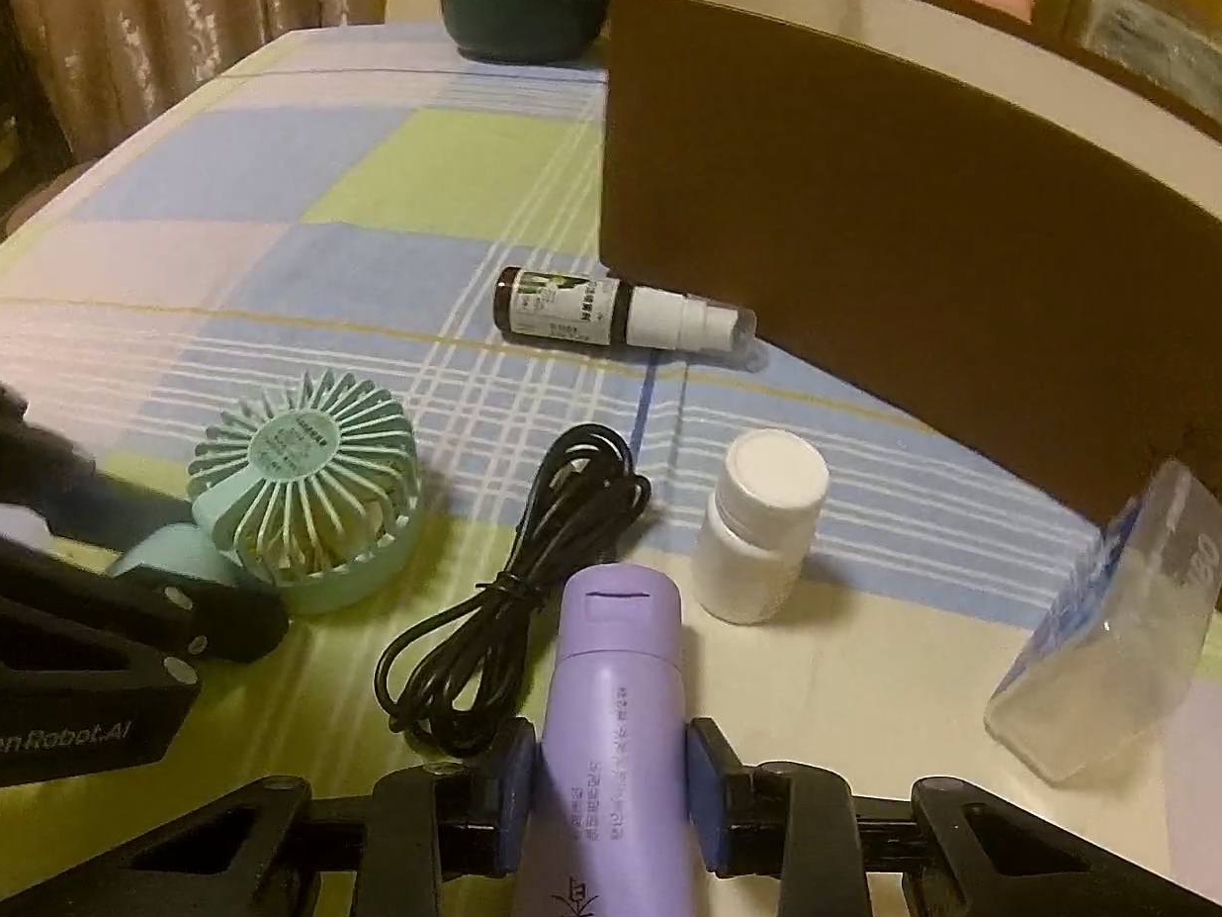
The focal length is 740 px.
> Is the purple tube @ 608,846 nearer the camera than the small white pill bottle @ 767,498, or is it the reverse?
The purple tube is nearer.
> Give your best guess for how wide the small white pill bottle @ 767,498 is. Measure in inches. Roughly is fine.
About 1 in across.
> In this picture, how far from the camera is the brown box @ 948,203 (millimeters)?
Somewhere near 177 mm.
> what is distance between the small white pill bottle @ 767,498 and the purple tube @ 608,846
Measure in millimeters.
80 mm
